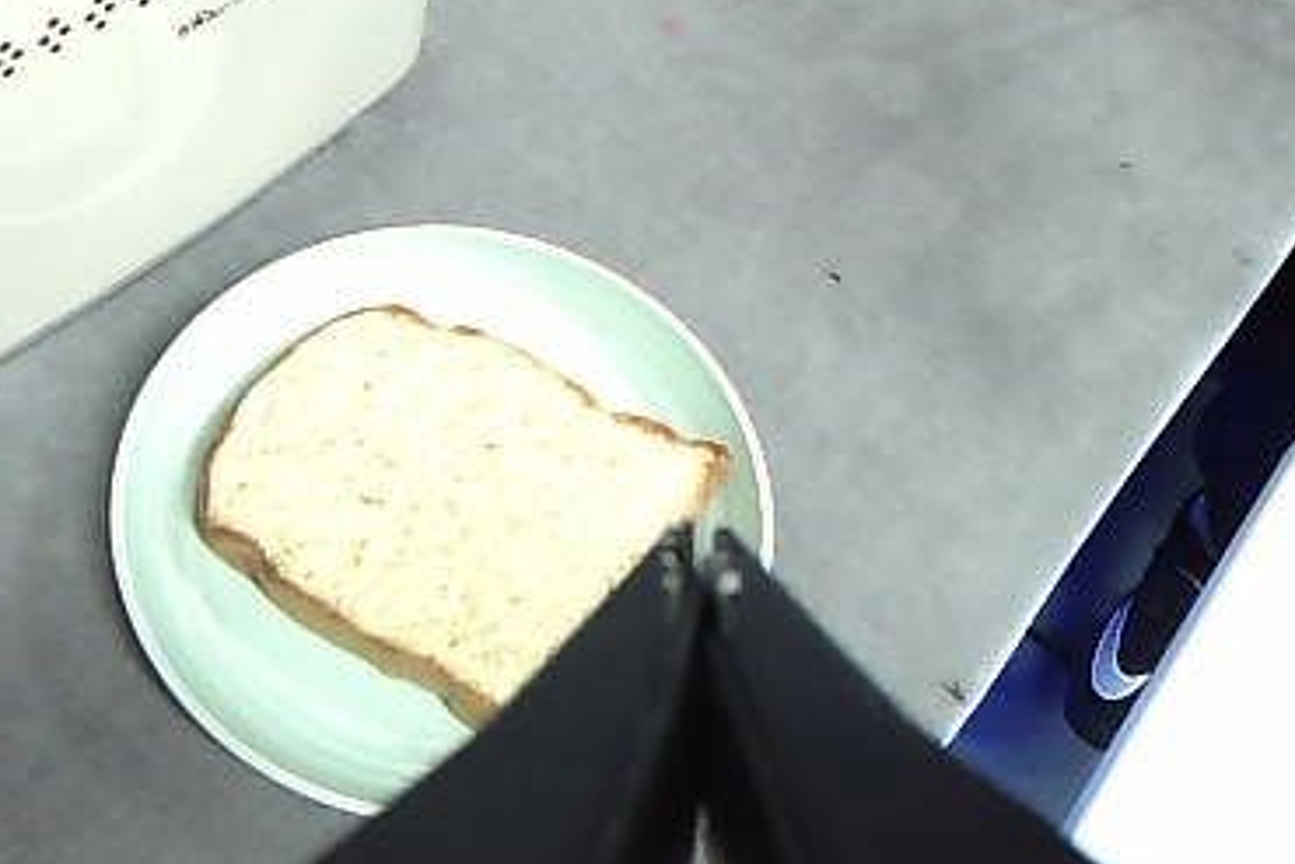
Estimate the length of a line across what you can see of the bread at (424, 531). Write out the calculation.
True size ≈ 11.2 cm
Edges: (355, 648), (531, 354)
Size in the image = √((531 − 355)² + (648 − 354)²) = 343 px
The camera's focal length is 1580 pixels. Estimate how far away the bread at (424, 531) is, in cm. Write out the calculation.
Distance = focal length × true size ÷ size in the image = 1580 × 11.2 ÷ 343 = 51.6 cm
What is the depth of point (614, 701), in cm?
9.8
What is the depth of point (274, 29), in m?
0.48
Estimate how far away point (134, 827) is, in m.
0.43
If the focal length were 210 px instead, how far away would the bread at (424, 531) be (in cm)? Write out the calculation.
Distance = focal length × true size ÷ size in the image = 210 × 11.2 ÷ 343 = 6.9 cm
